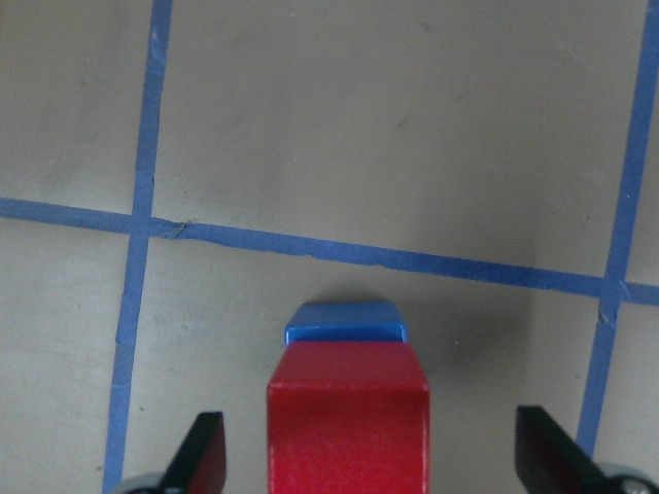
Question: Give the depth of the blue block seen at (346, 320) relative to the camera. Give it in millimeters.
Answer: ~203 mm.

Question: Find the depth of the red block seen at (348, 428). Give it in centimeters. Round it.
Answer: ~15 cm.

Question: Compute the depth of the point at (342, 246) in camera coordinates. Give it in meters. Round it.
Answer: ~0.24 m.

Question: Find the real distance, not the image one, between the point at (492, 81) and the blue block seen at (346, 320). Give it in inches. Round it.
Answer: ~5 in.

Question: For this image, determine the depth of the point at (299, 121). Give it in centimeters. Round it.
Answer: ~24 cm.

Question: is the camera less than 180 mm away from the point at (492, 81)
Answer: No.

